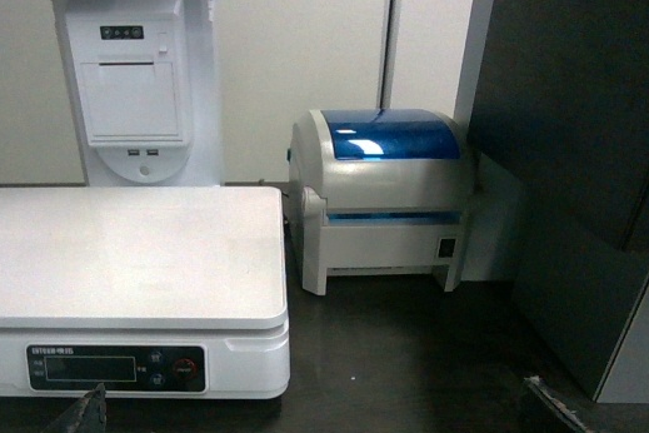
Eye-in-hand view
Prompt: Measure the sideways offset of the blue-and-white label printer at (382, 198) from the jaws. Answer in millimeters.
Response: Right by 107mm

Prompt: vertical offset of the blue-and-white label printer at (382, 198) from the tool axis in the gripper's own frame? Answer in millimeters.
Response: Down by 101mm

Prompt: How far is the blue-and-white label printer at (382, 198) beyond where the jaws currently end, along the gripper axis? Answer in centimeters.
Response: 40.0cm

